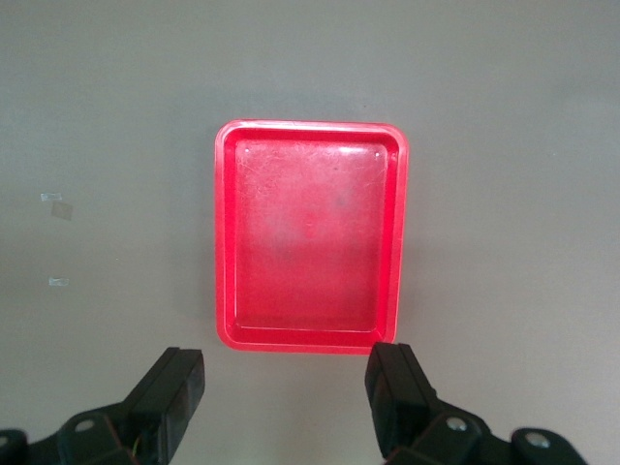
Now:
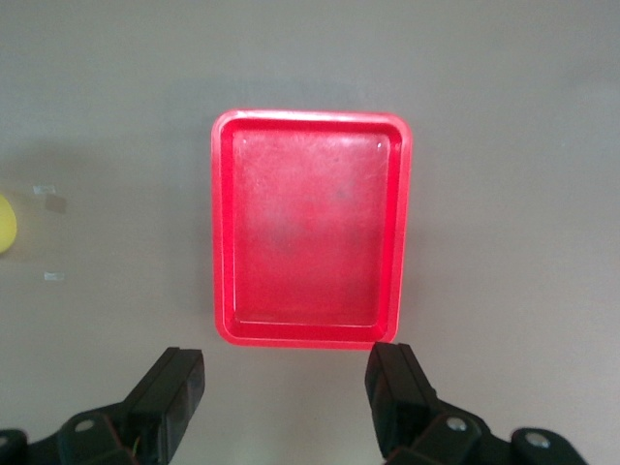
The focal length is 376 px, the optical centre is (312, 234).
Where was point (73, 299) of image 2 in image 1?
[76, 304]
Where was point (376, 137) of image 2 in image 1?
[374, 146]
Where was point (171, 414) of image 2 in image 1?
on the gripper
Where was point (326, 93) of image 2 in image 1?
[326, 104]
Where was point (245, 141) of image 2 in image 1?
[247, 150]
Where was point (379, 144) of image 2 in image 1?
[377, 154]
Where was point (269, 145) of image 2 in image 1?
[271, 154]
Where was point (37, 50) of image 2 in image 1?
[47, 63]
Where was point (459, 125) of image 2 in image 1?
[454, 135]
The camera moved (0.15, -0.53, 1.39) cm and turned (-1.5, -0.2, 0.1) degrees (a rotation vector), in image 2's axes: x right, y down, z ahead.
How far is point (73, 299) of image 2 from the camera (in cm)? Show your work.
In image 1: (76, 304)
Lens distortion: small
Without the rotation = (76, 304) rotated by (1.5, 0.2, -0.1) degrees = (79, 294)
Shift in x = 79 − 73 = 6 px, too small to triangulate
Estimated depth ≈ 57.2 cm
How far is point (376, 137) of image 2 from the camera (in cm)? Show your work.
In image 1: (374, 146)
Lens distortion: small
Without the rotation = (374, 146) rotated by (1.5, 0.2, -0.1) degrees = (376, 135)
Shift in y = 135 − 137 = -2 px, too small to triangulate
Estimated depth ≈ 51.4 cm
